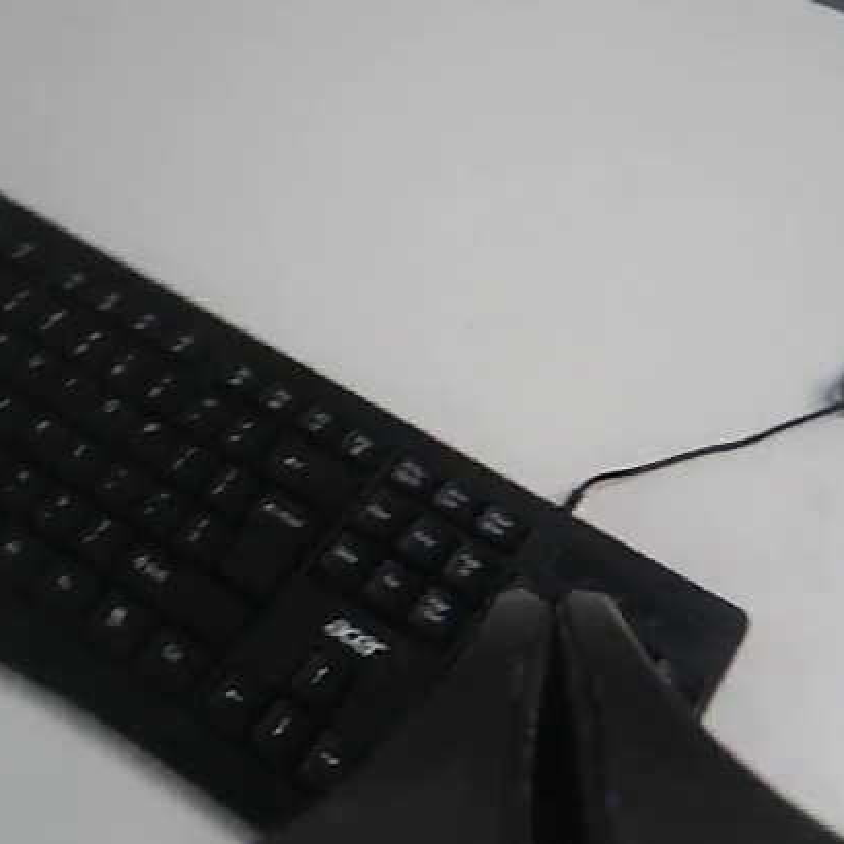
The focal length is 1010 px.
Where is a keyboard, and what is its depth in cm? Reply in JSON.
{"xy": [134, 503], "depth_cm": 37.2}
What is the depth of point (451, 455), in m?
0.392
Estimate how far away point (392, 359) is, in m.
0.445
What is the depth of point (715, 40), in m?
0.593
